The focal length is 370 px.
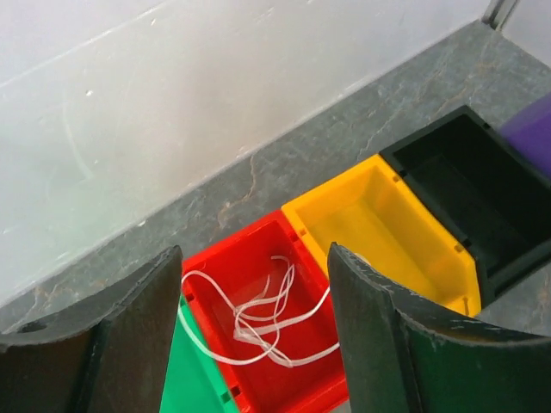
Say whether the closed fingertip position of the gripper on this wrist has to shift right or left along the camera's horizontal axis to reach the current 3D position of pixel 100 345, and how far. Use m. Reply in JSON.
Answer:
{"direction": "left", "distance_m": 0.026}

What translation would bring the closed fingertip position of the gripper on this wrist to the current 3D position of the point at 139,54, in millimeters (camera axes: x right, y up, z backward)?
(-102, 142, -145)

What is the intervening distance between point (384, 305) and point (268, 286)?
1.083 feet

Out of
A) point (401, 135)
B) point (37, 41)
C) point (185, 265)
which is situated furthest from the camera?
point (401, 135)

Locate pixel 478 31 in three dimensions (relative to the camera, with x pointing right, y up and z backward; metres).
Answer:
(0.308, 0.267, -0.572)

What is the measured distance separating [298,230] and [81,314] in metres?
0.286

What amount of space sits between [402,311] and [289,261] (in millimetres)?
329

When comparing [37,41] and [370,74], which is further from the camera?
[370,74]

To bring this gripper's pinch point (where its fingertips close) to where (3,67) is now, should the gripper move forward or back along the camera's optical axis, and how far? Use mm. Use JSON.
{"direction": "forward", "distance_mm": 91}

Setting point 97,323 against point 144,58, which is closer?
point 97,323

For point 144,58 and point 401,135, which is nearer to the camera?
point 144,58

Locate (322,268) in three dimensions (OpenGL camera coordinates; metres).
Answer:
(0.042, -0.056, -0.341)

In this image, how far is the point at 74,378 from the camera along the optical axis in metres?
0.062

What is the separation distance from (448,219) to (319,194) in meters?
0.123

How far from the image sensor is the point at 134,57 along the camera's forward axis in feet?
0.960

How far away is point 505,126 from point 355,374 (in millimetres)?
421

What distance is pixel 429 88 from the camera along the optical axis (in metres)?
0.529

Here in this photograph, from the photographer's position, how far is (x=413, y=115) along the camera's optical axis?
509 mm

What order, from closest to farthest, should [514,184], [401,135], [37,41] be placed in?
[37,41]
[514,184]
[401,135]

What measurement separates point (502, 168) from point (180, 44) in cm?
35.4

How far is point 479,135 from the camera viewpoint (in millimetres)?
411

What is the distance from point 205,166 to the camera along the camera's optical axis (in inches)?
18.16

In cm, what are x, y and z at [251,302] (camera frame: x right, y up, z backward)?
(-2.6, -10.5, -40.3)

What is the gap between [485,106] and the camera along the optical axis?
1.678ft

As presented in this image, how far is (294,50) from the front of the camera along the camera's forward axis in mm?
400

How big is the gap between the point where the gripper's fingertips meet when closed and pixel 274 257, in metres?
0.262

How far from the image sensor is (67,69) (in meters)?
0.267
